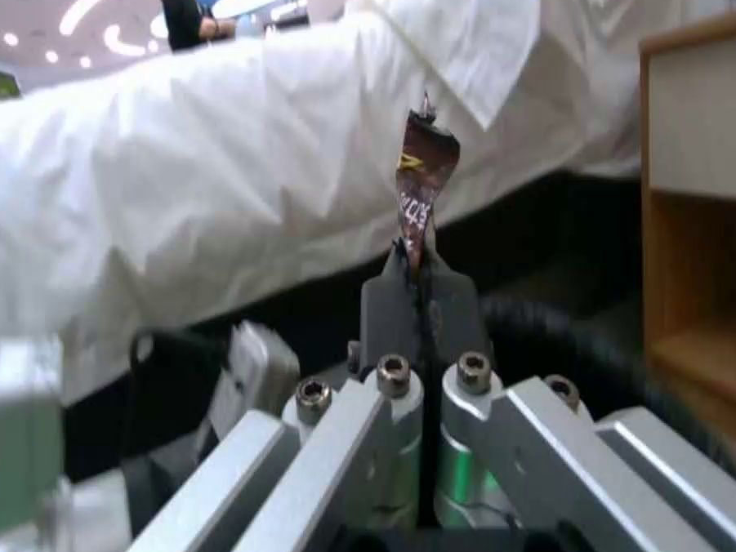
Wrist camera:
> Which is farther from the spot the photo was taken from, the spot at [307, 343] or the spot at [572, 217]?
the spot at [572, 217]
> How far back from the lens is the spot at [267, 170]?
18.4 inches
> I'd like to know how much farther the spot at [604, 95] is than the spot at [198, 133] from where the camera is.
7.8 inches
> Is the spot at [283, 369] more than 20 inches from where the picture was taken? (yes/no)
no
> How far does the camera sit from the spot at [735, 230]?
26.0 inches
